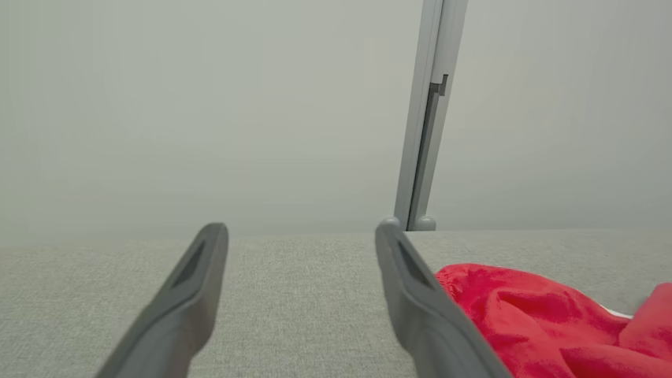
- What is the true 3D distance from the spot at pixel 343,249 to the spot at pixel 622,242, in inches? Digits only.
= 12.6
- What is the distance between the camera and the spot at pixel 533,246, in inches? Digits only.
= 16.7
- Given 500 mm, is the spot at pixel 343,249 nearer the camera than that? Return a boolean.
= true
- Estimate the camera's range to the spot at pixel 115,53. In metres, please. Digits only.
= 0.584
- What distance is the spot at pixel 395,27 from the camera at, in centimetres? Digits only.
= 62.0
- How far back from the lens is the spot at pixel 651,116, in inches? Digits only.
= 28.8
